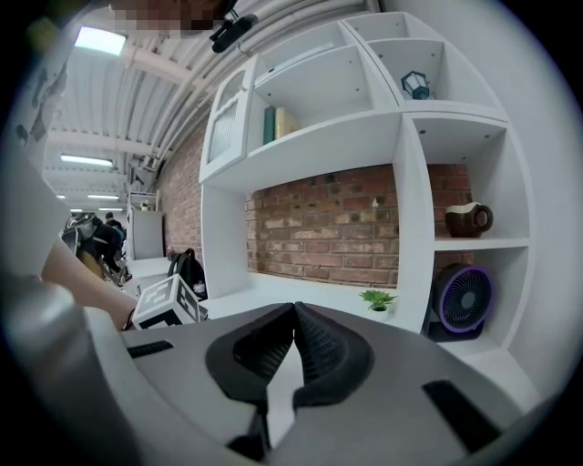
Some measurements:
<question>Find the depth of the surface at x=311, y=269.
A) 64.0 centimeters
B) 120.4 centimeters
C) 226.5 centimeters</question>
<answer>A</answer>
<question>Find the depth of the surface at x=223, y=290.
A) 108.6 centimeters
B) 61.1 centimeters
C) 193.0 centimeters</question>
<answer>B</answer>
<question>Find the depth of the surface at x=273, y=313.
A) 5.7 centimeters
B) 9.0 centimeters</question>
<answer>B</answer>
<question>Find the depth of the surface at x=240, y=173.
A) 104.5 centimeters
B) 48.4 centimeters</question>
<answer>B</answer>
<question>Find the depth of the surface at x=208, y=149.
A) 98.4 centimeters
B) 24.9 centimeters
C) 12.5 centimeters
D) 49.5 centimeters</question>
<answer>D</answer>
